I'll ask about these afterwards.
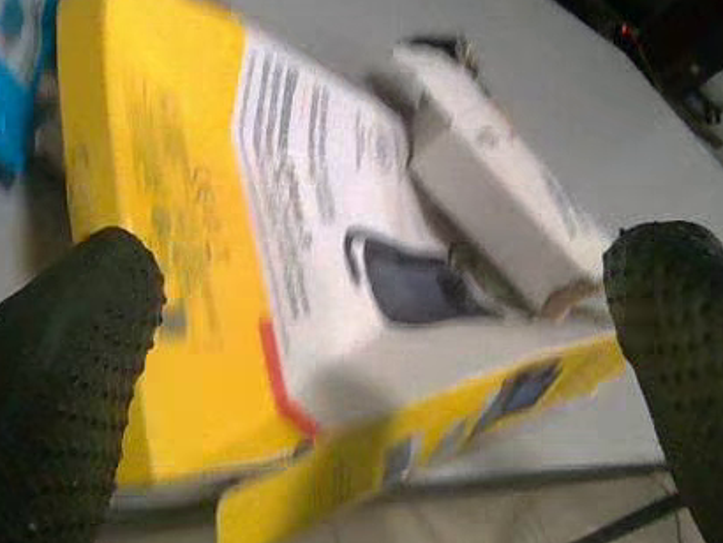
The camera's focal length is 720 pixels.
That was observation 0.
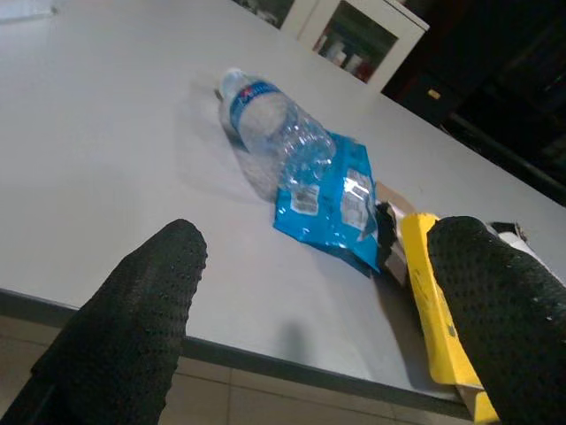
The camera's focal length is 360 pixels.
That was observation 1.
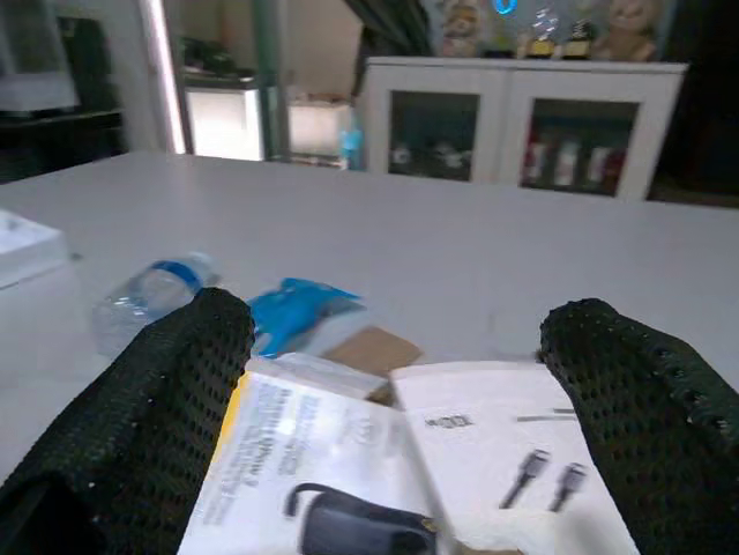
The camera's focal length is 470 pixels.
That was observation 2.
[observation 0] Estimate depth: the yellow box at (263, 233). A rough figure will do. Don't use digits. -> sixteen centimetres
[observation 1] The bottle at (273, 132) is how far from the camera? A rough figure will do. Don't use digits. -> twenty-three centimetres
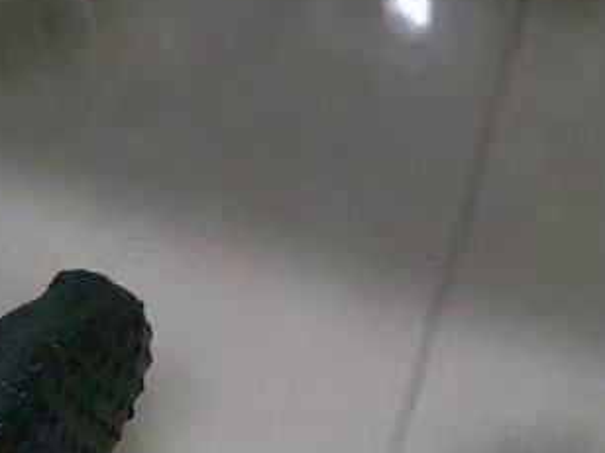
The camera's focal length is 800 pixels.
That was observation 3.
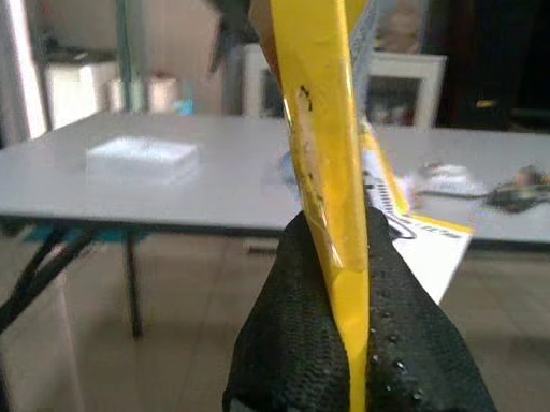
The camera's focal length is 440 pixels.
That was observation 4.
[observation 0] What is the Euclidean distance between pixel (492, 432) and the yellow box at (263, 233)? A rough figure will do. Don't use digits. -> ten centimetres
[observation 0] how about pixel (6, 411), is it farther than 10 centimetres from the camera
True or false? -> false
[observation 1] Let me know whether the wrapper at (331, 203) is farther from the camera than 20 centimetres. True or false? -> true
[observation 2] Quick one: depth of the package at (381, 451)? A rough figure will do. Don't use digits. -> twenty-two centimetres
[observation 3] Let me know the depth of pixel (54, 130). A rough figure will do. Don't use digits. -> eighty-two centimetres
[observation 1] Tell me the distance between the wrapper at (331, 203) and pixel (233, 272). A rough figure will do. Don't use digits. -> ten centimetres
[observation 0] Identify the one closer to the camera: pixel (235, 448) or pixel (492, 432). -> pixel (235, 448)
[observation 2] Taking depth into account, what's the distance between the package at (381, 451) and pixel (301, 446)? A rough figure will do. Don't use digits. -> four centimetres
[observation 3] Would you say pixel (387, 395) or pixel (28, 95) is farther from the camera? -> pixel (28, 95)
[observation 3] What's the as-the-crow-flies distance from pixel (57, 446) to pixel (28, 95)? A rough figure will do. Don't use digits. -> eighty-two centimetres
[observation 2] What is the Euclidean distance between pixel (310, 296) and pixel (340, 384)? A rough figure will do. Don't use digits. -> nine centimetres
